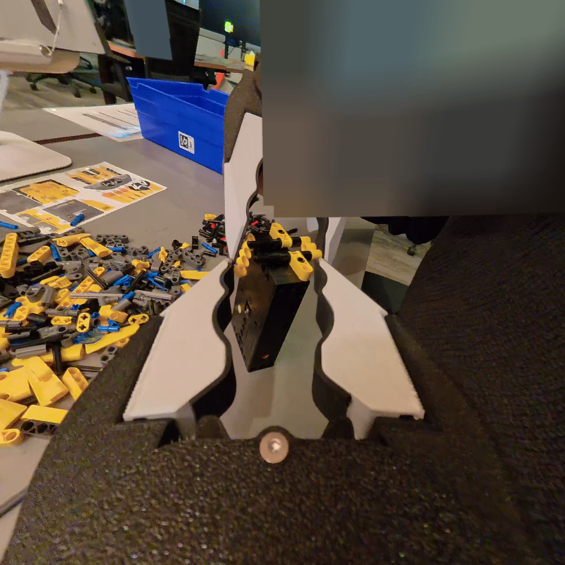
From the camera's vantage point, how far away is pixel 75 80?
3.312 metres

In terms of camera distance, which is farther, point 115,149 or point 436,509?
point 115,149

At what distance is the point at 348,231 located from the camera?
1.512 ft

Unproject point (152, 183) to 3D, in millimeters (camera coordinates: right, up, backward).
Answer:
(-217, 165, -418)

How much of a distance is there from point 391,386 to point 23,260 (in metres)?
0.330

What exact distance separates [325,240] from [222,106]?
64.6 centimetres

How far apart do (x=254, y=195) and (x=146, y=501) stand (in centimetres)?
15.6

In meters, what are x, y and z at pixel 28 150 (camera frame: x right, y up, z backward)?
(-0.403, 0.209, -0.392)

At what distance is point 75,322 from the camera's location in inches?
7.86

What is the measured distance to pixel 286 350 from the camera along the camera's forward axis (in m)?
0.242

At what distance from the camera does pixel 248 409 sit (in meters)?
0.194

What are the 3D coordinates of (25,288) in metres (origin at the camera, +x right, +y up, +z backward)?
(-0.222, -0.005, -0.211)

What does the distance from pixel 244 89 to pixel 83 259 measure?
0.737 ft

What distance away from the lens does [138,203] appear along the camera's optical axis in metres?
0.366

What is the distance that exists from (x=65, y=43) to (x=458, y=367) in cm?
57.8

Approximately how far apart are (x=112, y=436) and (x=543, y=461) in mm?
167

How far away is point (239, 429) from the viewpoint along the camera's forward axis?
0.596 ft

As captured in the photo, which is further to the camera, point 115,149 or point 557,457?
point 115,149

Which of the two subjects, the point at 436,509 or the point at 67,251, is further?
the point at 67,251

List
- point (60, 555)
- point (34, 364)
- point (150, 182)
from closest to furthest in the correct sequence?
point (60, 555) → point (34, 364) → point (150, 182)

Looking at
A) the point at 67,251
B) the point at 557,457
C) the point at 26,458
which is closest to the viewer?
the point at 557,457

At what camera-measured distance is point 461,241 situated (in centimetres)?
24.9

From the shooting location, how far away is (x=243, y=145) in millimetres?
169
